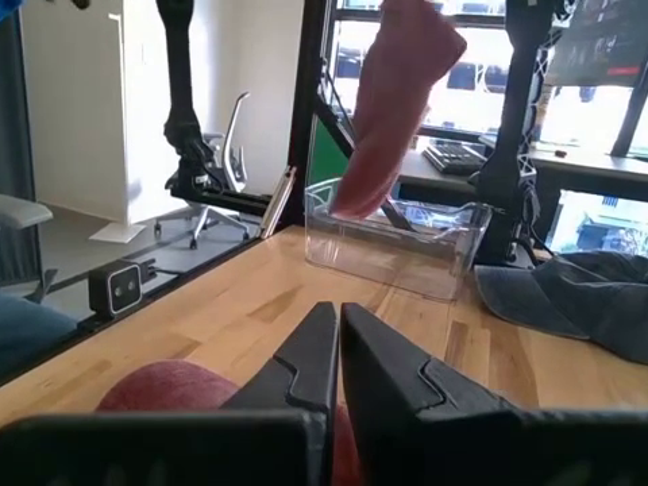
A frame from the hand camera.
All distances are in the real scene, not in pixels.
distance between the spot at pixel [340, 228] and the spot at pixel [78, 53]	281.2 cm
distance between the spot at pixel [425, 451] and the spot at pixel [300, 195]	76.5 cm
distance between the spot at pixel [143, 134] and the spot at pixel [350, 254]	266.6 cm
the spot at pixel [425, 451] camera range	5.5 cm
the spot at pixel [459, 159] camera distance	133.5 cm
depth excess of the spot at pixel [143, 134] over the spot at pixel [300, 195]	205.9 cm
